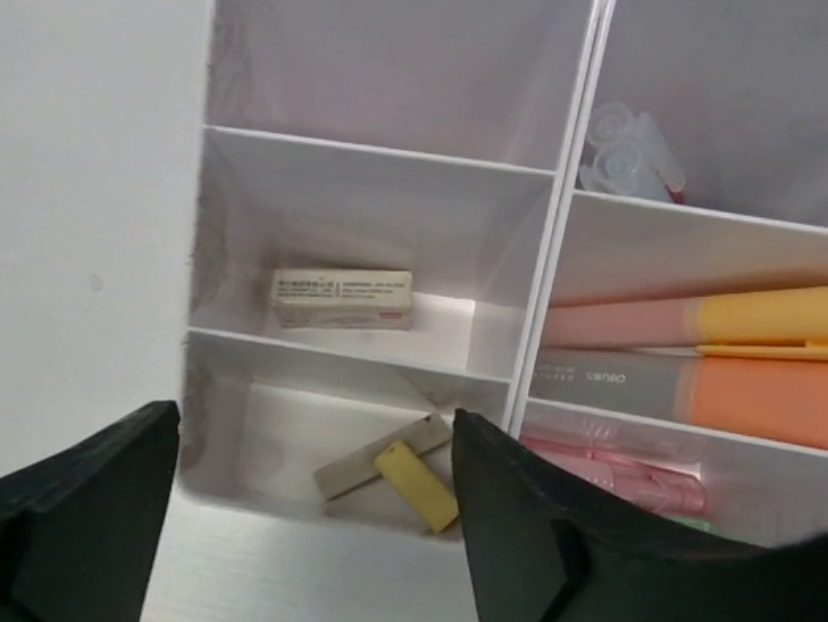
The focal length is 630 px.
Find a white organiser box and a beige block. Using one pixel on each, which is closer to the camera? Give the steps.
White organiser box: at (544, 268), depth ≈ 16.0 cm
Beige block: at (338, 299), depth ≈ 23.6 cm
Depths: 16.0 < 23.6
Closer to the camera: white organiser box
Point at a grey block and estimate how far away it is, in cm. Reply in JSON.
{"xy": [360, 465], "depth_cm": 24.5}
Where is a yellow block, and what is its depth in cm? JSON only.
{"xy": [417, 486], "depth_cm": 23.7}
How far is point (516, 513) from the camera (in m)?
0.097
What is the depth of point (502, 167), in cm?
15.7
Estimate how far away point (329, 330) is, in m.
0.262
